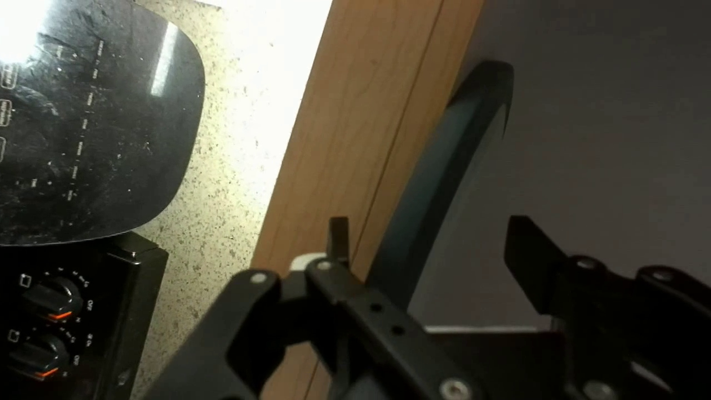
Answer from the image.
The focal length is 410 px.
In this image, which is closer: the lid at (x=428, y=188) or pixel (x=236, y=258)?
the lid at (x=428, y=188)
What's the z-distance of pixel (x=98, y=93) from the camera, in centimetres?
40.6 cm
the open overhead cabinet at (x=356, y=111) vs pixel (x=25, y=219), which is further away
pixel (x=25, y=219)
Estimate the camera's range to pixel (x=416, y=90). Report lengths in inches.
6.9 in
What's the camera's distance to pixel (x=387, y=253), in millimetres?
161 mm
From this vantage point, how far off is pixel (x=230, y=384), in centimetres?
8.0 cm
